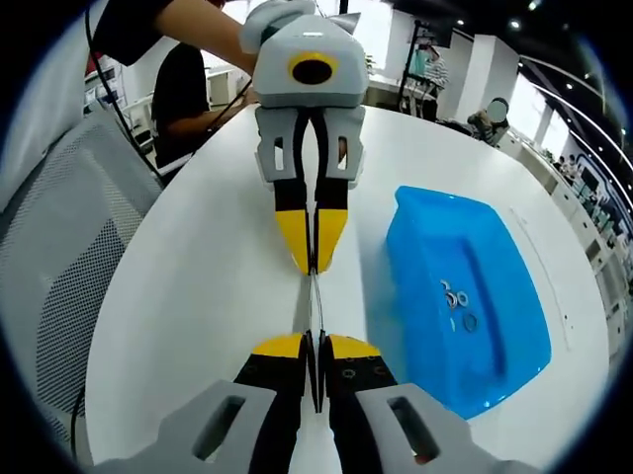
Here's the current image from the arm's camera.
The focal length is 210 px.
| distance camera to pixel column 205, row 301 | 0.134 meters. |
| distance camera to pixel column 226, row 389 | 0.051 meters. |
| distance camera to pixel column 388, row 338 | 0.128 meters. |
